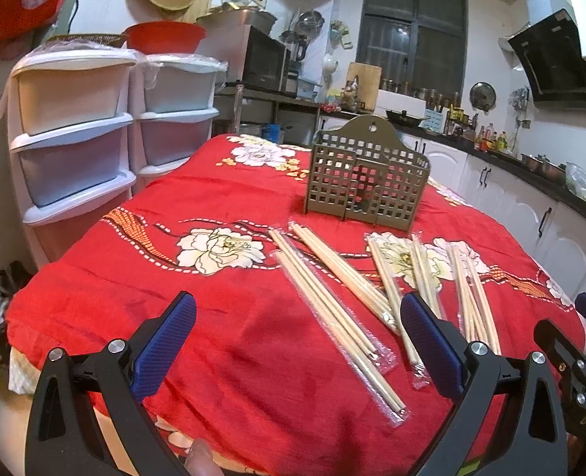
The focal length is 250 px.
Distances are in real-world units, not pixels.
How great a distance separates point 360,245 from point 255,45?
961 mm

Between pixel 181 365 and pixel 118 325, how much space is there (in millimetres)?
61

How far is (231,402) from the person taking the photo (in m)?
0.122

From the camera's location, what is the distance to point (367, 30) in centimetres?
188.3

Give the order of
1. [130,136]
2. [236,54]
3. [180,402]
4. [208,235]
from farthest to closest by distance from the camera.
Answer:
[236,54] > [130,136] > [208,235] > [180,402]

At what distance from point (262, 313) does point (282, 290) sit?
0.113 ft

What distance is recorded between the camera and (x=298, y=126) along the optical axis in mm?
1913

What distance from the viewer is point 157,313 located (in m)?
0.169

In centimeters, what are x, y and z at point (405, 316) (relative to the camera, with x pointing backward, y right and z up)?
(-10.1, 5.0, -3.6)

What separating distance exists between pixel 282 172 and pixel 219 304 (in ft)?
1.311

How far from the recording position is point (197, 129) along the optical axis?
745 mm

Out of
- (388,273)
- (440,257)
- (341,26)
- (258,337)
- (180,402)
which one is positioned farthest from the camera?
(341,26)

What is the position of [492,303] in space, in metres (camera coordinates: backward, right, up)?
(-0.220, 0.235, -0.081)

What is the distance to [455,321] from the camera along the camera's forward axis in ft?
0.657

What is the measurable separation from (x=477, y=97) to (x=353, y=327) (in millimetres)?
2659

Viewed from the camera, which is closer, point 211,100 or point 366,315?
point 366,315

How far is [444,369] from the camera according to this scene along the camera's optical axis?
63 millimetres

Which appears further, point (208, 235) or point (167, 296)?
point (208, 235)

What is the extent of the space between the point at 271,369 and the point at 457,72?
2840 mm

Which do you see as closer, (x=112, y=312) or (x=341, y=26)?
(x=112, y=312)

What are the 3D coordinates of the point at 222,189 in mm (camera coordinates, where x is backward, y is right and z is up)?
(-405, -119, 81)

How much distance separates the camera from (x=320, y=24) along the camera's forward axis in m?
1.571

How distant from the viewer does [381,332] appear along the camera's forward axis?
18.9 centimetres
